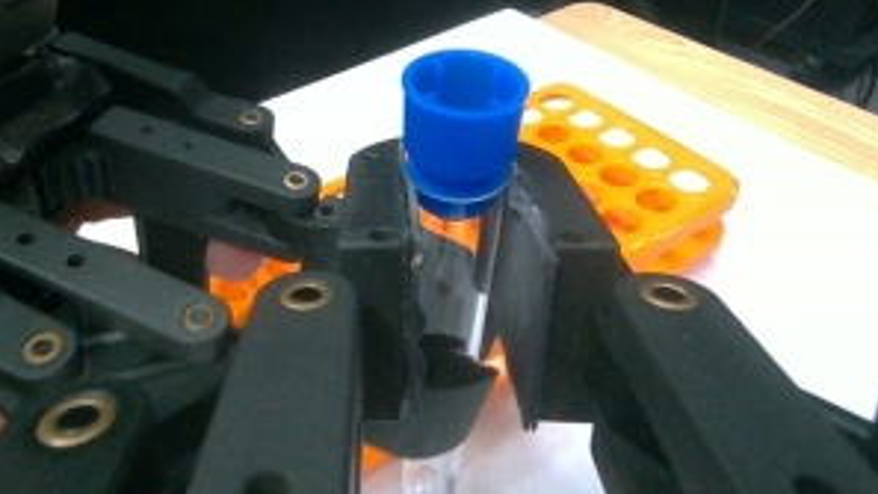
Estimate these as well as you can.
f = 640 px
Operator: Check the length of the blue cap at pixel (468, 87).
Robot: 19 millimetres
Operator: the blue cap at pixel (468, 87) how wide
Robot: 12 millimetres
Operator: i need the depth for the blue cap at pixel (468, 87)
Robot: 73 millimetres
